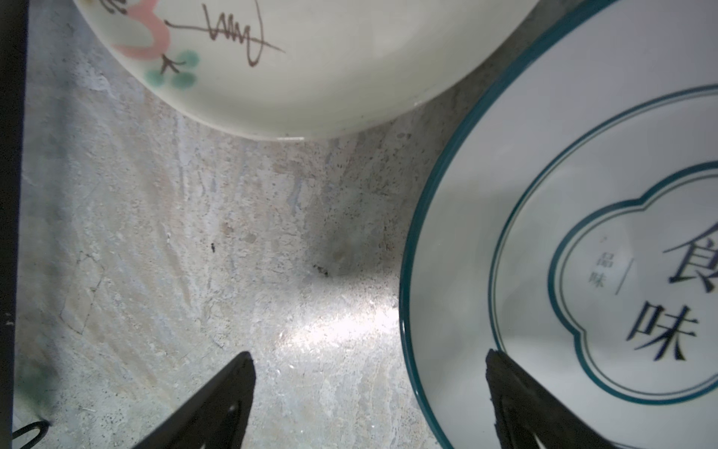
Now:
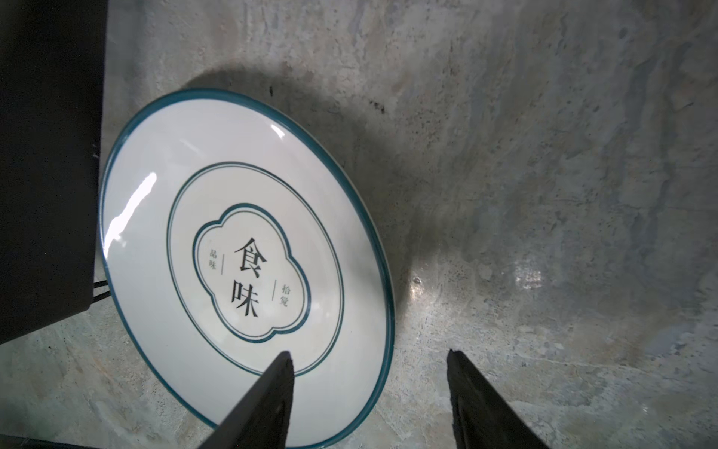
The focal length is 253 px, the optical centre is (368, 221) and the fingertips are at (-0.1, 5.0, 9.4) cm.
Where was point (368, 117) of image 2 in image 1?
[313, 278]
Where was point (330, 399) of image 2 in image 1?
out of view
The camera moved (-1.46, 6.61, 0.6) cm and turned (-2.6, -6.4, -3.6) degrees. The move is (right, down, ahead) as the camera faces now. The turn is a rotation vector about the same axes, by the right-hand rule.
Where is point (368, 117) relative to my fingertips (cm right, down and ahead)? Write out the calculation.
Same point in image 1: (313, 278)
Lens distortion: small
With the camera's turn undone = (313, 278) rotated by (2.6, 6.4, 3.6) degrees = (339, 263)
Shift in y = 263 - 117 = 146 px
Pixels from centre = 263 - 221 = 42 px
Depth = (focal length * move down - pixels from centre * move ahead) / shift = (253 * 6.61 - 42 * 0.6) / 146 = (1672.33 - 25.2) / 146 = 1647.13 / 146 = 11.3 cm
Right of the camera: about 0.0 cm
Down from the camera: about -4.3 cm
Offset = (right, down, depth) - fingertips = (0.0, -4.3, 11.3) - (-0.1, 5.0, 9.4) = (0.1, -9.3, 1.9) cm
Between the fingers? no
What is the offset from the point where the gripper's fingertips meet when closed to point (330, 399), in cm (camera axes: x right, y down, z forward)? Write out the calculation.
Same point in image 1: out of view, so can't triangulate
Estimated depth: about 14.7 cm
Right of the camera: about -2.2 cm
Down from the camera: about 9.7 cm
Offset = (right, down, depth) - fingertips = (-2.2, 9.7, 14.7) - (-0.1, 5.0, 9.4) = (-2.1, 4.7, 5.3) cm
Between the fingers? no
